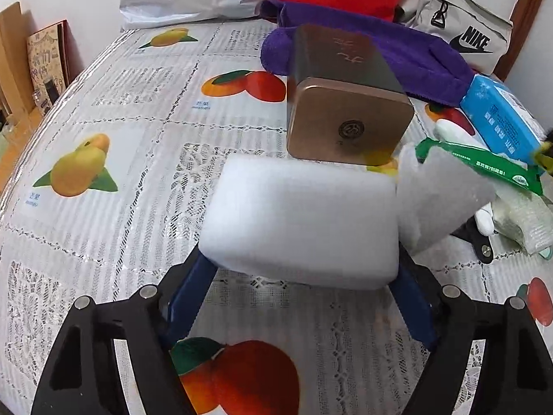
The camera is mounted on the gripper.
[request] With 12 o'clock as straight ahead, which is closer to the direction of the purple towel near x=432, y=72 for a viewer in front of the camera looking back at it: 3 o'clock or 9 o'clock?
[reply] 9 o'clock
[request] To centre the purple towel near x=432, y=72 in a zoomed-in view, which direction should the image itself be dragged, right or left?
[reply] left
